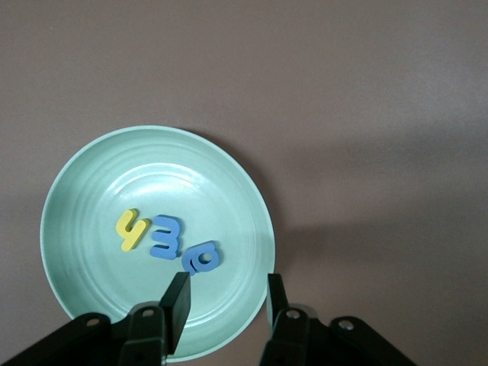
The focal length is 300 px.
Question: Which one, up or down in the camera frame, makes the tool point straight at the green plate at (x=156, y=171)? Answer in a sentence.
Answer: In the camera picture, the jaws need to travel toward the green plate by going up.

Question: Could you tell me how far to the left or right the green plate is from the fingers (cm)? Answer in a sentence.
Answer: Taken left-right from the claw, the green plate is located 6.8 cm left.

Question: remaining gripper advance to the green plate (cm)? Answer in a sentence.
Answer: The along-axis distance from the fingertips to the green plate works out to 10.0 cm.

